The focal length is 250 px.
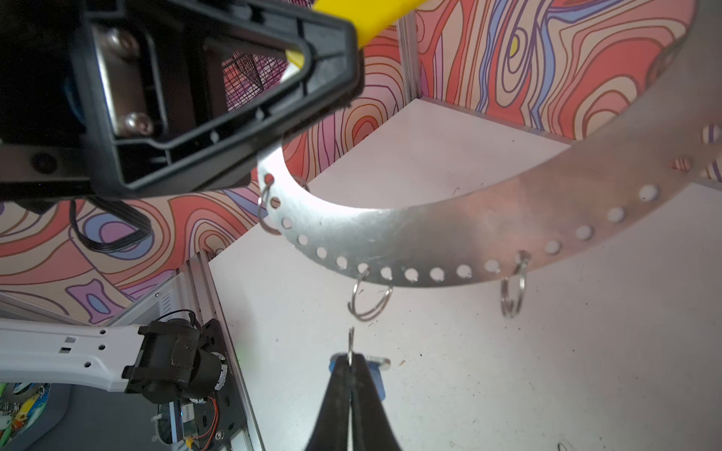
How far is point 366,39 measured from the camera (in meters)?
0.074

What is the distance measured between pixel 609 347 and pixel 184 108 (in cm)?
46.0

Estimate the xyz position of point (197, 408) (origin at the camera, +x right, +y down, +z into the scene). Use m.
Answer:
(-0.236, 0.274, 0.401)

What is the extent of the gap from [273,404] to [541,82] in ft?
2.383

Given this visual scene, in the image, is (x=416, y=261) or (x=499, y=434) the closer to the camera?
(x=416, y=261)

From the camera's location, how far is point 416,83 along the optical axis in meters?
0.748

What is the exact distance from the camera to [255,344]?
0.447m

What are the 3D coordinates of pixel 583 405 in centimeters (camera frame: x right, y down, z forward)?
(26.3, 18.7, 27.9)

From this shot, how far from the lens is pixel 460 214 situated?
0.077 meters

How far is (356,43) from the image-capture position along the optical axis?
0.071m

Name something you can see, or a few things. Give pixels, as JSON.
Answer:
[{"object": "blue-tagged key", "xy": [377, 380]}]

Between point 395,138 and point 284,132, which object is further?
point 395,138

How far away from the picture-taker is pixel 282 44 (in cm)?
7.5

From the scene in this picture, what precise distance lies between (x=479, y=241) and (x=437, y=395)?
32.8 cm

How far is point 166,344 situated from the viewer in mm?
326

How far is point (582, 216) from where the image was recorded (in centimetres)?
6.9

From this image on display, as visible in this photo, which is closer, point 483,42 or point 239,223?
point 483,42

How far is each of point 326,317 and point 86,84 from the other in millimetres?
408
